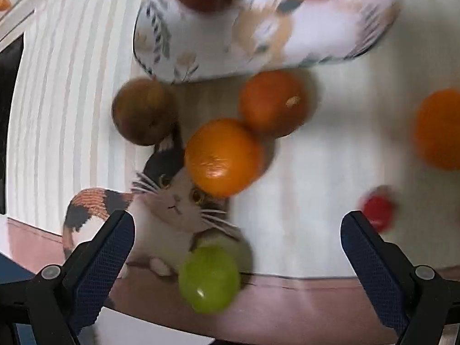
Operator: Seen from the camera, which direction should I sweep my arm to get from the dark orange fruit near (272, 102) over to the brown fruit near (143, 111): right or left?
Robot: left
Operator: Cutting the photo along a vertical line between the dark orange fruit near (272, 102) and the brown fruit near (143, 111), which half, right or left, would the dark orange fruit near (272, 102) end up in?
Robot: right
